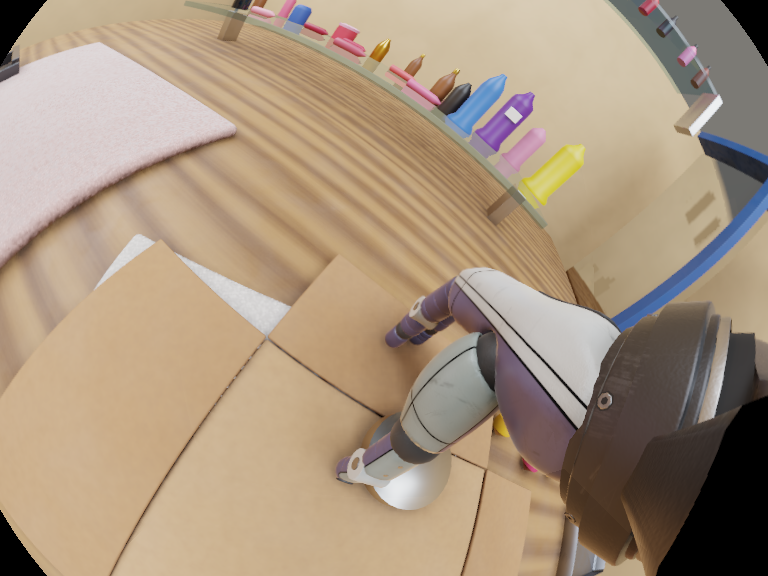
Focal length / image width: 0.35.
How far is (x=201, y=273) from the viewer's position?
5.70 inches

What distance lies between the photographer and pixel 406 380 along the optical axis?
0.186 m

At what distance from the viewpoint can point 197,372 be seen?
4.31 inches

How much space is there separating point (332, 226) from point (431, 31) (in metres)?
1.252

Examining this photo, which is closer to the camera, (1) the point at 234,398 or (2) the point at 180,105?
(1) the point at 234,398

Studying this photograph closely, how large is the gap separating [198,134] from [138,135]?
0.066 metres

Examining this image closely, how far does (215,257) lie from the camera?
16.3cm

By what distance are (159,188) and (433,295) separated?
0.762 feet

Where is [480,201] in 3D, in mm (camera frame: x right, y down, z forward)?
(243, -218, 619)

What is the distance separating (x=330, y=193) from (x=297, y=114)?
207 mm

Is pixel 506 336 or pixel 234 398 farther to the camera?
pixel 234 398

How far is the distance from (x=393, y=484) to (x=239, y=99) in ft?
1.594

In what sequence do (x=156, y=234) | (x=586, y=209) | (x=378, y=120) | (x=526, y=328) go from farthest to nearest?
(x=586, y=209) > (x=378, y=120) > (x=156, y=234) > (x=526, y=328)

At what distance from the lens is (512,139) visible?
1005 mm

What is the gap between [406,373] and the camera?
7.47 inches

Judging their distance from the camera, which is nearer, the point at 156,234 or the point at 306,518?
the point at 306,518

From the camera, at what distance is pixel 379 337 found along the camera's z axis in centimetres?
19.5

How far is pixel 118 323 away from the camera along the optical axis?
0.299 ft

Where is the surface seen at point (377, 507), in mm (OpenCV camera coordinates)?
(-4, 129, 120)

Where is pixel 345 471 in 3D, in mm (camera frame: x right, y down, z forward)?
(-19, 92, 111)

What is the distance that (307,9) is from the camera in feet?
1.471

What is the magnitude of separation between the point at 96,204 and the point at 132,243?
6.6cm

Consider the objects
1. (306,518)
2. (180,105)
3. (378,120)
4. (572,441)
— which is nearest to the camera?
(572,441)
